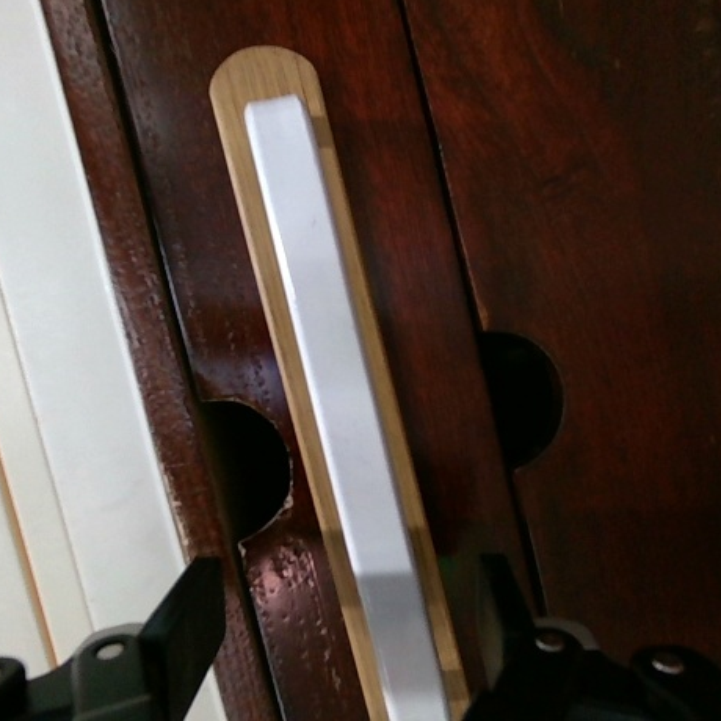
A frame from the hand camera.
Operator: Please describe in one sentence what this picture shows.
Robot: A long white bar on a light wood-coloured backing with a rounded end lies across dark reddish-brown wooden panels with semicircular cut-outs, with black gripper fingers visible at the bottom edge.
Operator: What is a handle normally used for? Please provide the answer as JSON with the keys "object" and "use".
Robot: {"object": "handle", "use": "gripping by hand in order to pull, open or move something"}
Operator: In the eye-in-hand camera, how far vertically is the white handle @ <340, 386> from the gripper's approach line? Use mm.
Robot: 49mm up.
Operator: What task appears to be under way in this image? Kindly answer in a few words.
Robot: Possibly reaching to grip a handle.
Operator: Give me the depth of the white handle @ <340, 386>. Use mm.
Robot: ~137mm.
